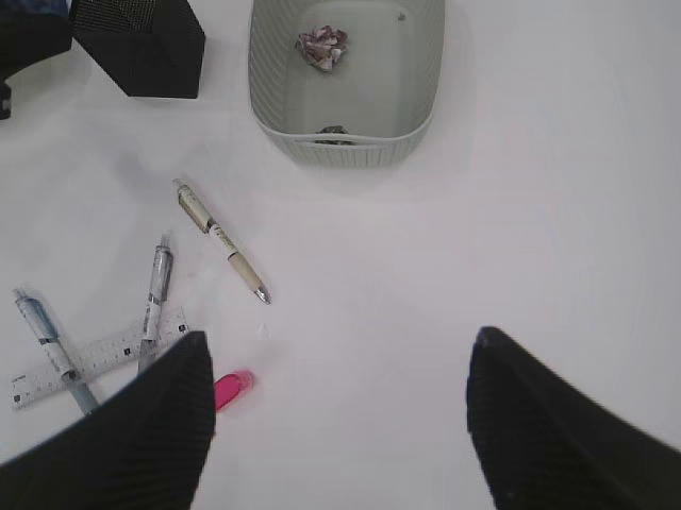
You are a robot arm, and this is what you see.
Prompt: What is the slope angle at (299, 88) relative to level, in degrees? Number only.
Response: 12

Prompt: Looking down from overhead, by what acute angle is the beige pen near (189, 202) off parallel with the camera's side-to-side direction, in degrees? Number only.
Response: 50

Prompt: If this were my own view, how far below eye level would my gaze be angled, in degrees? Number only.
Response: 78

